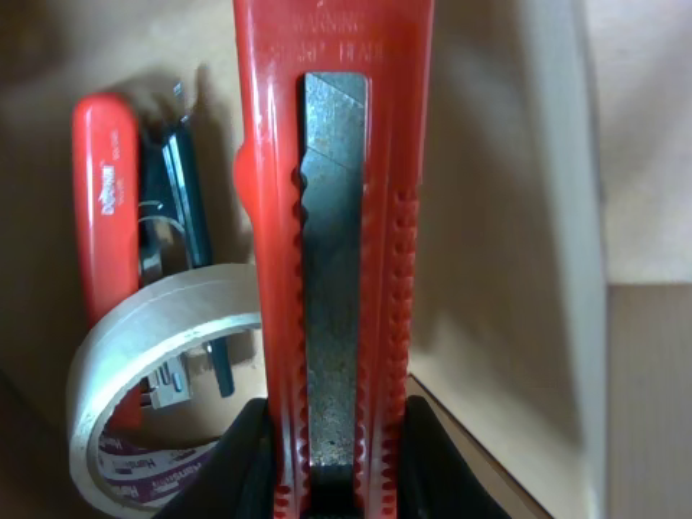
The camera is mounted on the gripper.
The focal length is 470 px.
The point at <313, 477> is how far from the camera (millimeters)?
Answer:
88 millimeters
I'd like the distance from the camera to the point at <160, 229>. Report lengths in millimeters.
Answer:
140 millimeters
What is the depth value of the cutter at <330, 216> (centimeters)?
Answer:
7.3 centimeters
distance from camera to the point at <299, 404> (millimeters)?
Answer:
82 millimeters
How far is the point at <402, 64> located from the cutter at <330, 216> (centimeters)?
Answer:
2.4 centimeters
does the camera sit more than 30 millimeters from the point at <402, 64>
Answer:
yes
